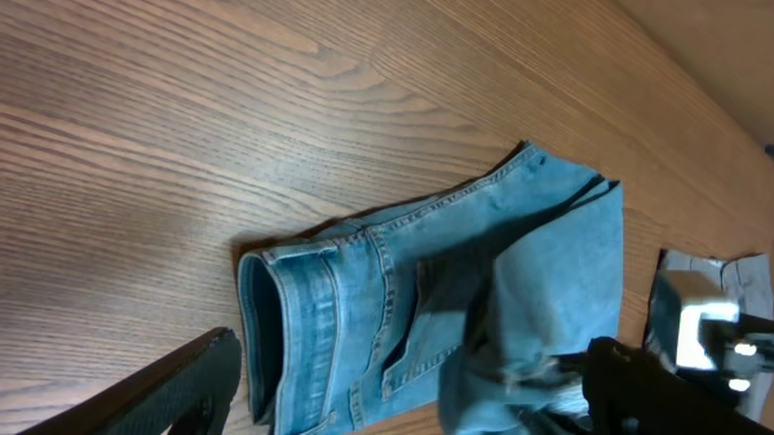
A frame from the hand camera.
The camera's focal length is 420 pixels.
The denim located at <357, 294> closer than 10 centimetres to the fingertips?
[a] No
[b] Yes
[a] No
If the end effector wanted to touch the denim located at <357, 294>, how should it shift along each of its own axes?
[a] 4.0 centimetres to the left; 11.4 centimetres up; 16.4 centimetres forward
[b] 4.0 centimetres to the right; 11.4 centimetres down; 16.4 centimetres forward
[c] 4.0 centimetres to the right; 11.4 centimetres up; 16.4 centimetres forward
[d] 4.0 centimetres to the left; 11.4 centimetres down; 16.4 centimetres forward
[d] 4.0 centimetres to the left; 11.4 centimetres down; 16.4 centimetres forward
